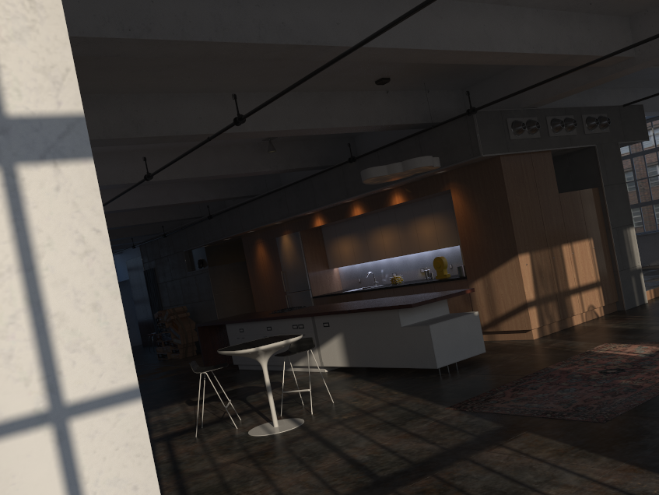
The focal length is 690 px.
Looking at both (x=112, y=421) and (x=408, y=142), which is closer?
(x=112, y=421)

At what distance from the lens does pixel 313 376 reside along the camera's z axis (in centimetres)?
1049

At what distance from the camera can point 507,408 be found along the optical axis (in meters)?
6.30

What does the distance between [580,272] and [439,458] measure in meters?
6.34

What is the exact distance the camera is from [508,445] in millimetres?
5237

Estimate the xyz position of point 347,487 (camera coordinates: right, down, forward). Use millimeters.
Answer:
(133, 1765, 4988)

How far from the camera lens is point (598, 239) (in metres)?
11.0

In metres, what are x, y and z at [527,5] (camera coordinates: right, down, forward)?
(2.12, -2.60, 7.50)

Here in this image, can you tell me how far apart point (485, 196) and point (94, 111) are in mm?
5571

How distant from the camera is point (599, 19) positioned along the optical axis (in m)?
8.35

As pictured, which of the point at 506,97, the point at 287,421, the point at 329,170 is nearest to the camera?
the point at 287,421

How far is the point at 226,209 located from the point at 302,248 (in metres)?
2.50

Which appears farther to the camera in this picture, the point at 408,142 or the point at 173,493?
the point at 408,142

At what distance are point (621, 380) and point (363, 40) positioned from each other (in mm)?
3975

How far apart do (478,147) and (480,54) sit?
2532 mm

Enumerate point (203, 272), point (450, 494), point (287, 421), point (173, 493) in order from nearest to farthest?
point (450, 494) → point (173, 493) → point (287, 421) → point (203, 272)

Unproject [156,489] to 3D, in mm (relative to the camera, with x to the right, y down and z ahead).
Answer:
(-444, 623, 1750)

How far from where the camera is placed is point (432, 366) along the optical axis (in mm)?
8564

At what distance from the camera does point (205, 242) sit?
56.1 ft

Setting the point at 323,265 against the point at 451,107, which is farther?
the point at 323,265

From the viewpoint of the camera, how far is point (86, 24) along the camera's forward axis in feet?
15.7

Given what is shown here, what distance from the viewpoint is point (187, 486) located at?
19.1 ft

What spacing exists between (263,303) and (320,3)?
35.5 feet
